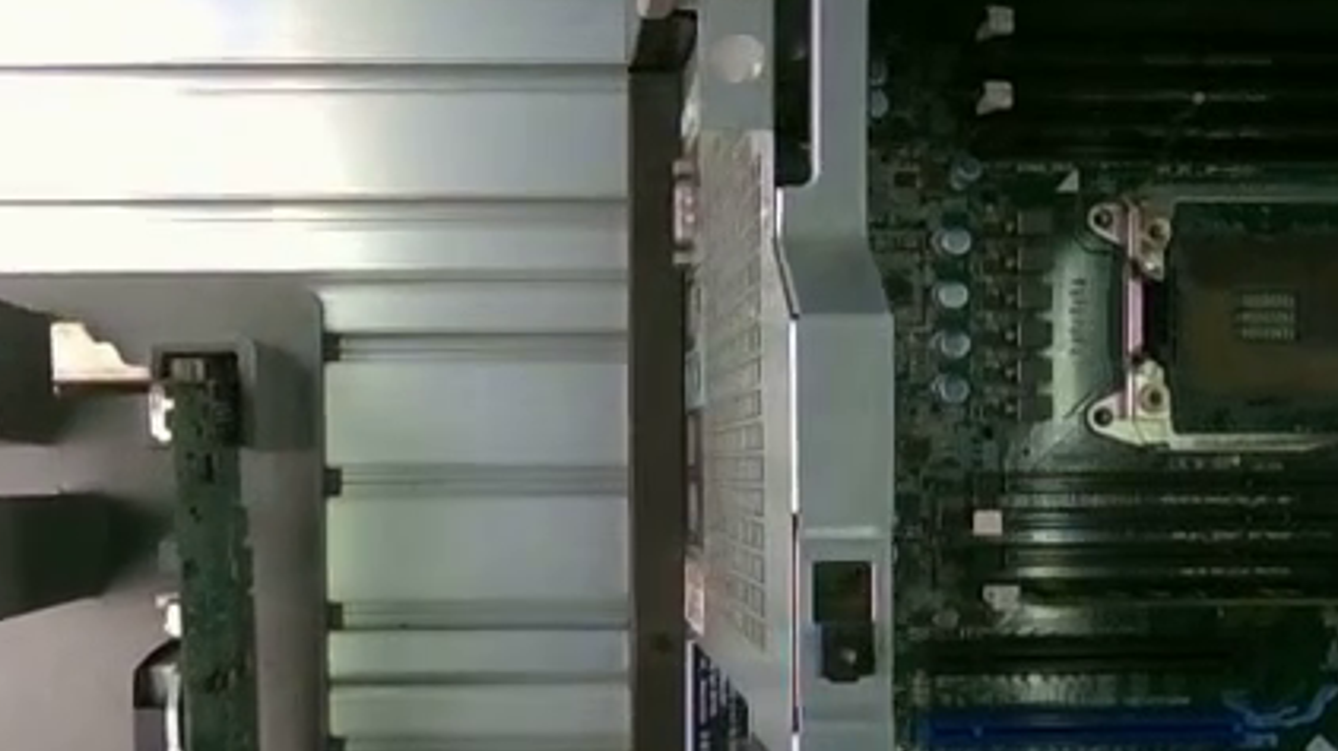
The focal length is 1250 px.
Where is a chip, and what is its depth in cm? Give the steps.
Location: (1269, 277)
Edge pixels: (1269, 204), (1269, 432)
Span in the image = 432 - 204 = 228 px
Actual span ~ 6.5 cm
Distance = focal length * actual span / span in the image = 1250 * 6.5 / 228 = 35.6 cm
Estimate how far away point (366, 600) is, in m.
0.371
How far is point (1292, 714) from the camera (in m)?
0.353
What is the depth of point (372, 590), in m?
0.371
